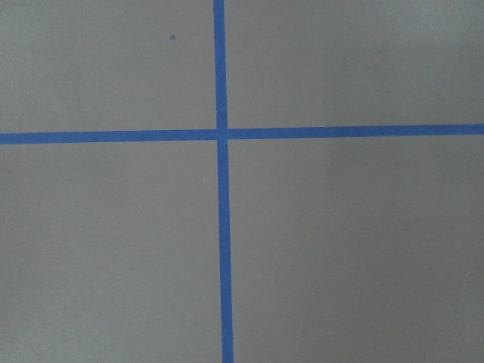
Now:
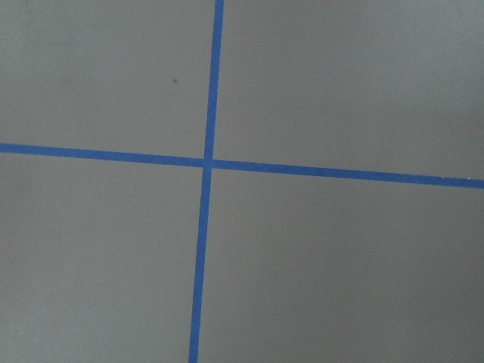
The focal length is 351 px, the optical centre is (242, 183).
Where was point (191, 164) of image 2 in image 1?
[203, 137]
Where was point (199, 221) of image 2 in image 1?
[219, 205]
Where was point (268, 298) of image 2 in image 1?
[312, 289]
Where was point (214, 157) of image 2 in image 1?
[229, 126]
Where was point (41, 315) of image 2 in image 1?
[38, 339]
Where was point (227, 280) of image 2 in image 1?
[260, 273]
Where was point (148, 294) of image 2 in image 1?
[166, 300]
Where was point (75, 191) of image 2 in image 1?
[64, 184]
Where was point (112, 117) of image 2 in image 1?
[100, 89]
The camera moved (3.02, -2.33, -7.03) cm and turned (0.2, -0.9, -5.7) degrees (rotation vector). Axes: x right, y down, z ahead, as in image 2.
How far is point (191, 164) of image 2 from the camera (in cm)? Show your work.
Same point in image 1: (203, 137)
Lens distortion: small
Corrected for the turn = (203, 137) rotated by (-0.2, 0.9, 5.7) degrees = (213, 135)
Shift in y = 135 - 164 = -29 px
Pixels from centre = 135 - 183 = -48 px
Depth = (focal length * move down - pixels from centre * move ahead) / shift = (351 * (-2.33) - (-48) * (-7.03)) / (-29) = (-817.83 - 337.44) / (-29) = -1155.27 / (-29) = 39.8 cm
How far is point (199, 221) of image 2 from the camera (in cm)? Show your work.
Same point in image 1: (219, 205)
Lens distortion: small
Corrected for the turn = (219, 205) rotated by (-0.2, 0.9, 5.7) degrees = (222, 204)
Shift in x = 222 - 199 = 23 px
Pixels from centre = 222 - 242 = -20 px
Depth = (focal length * move right - pixels from centre * move ahead) / shift = (351 * 3.02 - (-20) * (-7.03)) / 23 = (1060.02 - 140.6) / 23 = 919.42 / 23 = 40.0 cm
